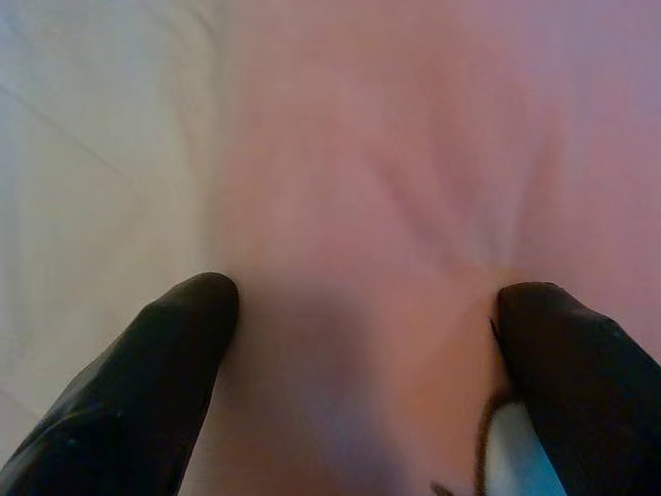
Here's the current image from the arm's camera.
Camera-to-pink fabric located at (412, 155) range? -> ~0.098 metres
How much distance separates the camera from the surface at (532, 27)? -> ~0.092 metres
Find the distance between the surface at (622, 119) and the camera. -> ~0.097 metres
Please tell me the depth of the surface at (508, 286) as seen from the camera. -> ~0.096 metres
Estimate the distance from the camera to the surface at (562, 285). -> ~0.099 metres
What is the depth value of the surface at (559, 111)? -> ~0.097 metres
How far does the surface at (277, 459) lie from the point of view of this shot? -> ~0.088 metres
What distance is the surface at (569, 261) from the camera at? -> ~0.101 metres
